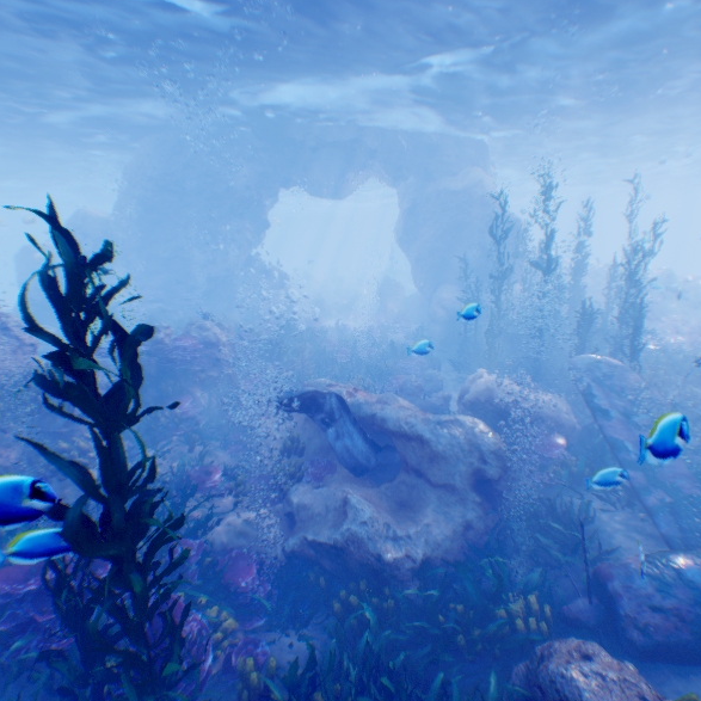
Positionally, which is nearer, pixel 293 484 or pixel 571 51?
pixel 293 484

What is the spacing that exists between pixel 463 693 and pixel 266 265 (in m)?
24.9

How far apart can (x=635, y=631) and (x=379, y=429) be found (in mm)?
5971

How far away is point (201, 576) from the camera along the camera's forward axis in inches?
297

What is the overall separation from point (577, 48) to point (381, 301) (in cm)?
2007

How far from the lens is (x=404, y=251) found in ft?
91.5

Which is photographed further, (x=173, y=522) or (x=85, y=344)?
(x=173, y=522)

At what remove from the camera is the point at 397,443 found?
9269 mm

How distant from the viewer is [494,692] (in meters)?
4.93

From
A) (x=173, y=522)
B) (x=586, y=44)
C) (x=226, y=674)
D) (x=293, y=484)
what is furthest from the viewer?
(x=586, y=44)

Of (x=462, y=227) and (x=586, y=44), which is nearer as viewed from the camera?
(x=586, y=44)

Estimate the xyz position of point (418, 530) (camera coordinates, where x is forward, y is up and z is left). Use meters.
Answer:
(7.60, -3.58, -1.36)

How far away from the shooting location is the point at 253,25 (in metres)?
12.1

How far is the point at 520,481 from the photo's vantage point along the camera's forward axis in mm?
9063

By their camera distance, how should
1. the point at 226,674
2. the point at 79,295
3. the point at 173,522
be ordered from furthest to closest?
the point at 226,674
the point at 173,522
the point at 79,295

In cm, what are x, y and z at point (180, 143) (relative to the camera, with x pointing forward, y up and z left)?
(2320, 1245, 1018)

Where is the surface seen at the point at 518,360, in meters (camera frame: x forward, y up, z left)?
(17.74, -0.44, -7.94)

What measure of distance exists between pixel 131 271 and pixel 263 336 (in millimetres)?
14081

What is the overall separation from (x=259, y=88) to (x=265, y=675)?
20.1m

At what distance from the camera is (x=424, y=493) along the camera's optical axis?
8.58 m

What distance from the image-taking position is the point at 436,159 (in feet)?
79.2

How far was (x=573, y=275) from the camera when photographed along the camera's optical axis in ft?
59.9

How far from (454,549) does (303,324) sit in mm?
24350
